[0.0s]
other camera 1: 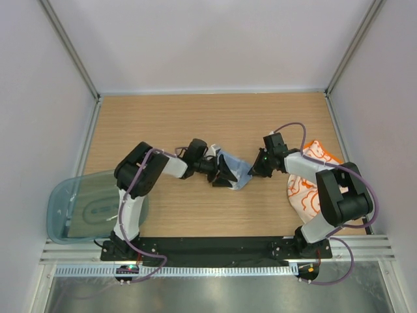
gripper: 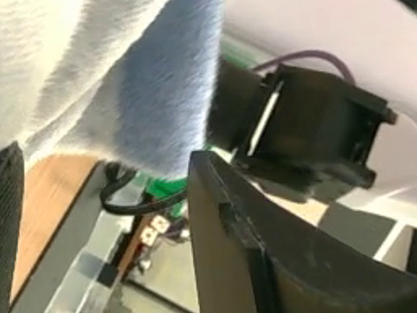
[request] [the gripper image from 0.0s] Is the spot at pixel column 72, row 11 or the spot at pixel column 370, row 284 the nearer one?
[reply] the spot at pixel column 370, row 284
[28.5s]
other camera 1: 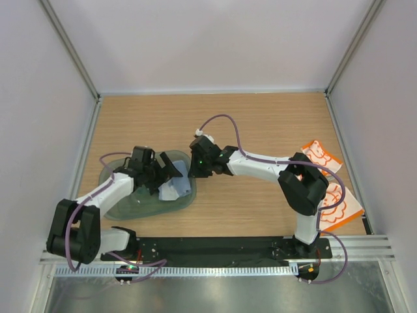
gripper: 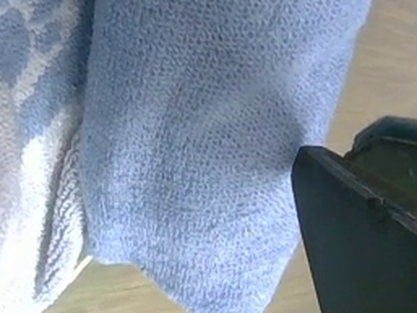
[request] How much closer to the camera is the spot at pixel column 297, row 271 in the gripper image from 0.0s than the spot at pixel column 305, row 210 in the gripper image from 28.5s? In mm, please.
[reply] 67 millimeters
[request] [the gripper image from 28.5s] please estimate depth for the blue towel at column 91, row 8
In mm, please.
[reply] 134 millimeters
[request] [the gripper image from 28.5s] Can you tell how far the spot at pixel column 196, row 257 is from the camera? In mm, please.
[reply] 156 millimeters
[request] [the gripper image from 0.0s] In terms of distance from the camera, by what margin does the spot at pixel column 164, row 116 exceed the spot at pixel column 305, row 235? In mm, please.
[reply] 61 millimeters
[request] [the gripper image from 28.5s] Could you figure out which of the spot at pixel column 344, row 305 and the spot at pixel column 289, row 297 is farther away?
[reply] the spot at pixel column 289, row 297
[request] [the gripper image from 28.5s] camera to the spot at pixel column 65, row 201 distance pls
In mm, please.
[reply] 149 millimeters
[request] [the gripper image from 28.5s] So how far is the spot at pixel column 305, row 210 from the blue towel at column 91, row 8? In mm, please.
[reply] 64 millimeters
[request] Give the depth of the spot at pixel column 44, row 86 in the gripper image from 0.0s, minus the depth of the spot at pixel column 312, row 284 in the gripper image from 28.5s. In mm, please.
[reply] -269 millimeters
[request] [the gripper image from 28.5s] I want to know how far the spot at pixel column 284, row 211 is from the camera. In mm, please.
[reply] 155 millimeters
